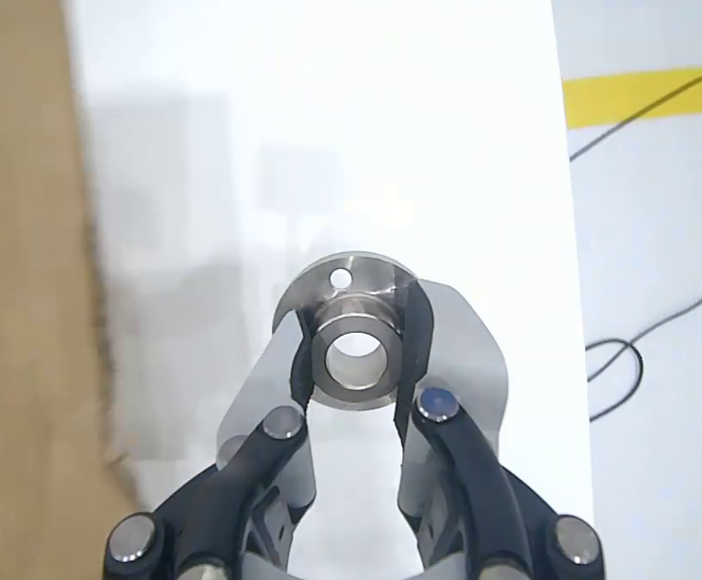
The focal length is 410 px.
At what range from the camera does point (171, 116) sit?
0.871 ft

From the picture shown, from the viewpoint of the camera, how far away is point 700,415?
0.835m

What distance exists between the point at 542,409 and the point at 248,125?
269 mm

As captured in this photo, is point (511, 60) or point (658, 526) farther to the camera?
point (658, 526)

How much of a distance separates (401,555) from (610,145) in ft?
2.921

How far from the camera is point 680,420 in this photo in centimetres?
83.7

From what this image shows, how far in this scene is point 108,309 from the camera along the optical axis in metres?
0.277

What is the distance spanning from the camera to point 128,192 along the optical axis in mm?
270

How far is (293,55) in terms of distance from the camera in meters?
0.261

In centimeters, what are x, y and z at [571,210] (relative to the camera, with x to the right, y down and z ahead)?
(14.3, -5.0, 25.9)

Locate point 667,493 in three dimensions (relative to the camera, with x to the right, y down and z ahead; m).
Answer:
(0.695, 0.452, 0.841)

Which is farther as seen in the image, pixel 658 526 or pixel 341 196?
pixel 658 526

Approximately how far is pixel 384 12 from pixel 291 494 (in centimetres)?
27.9

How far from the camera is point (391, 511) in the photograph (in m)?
0.283

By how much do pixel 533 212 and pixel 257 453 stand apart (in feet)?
0.792

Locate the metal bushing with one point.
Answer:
(355, 360)

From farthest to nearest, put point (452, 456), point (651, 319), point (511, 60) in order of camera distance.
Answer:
point (651, 319) → point (511, 60) → point (452, 456)

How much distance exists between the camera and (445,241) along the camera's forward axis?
0.265m
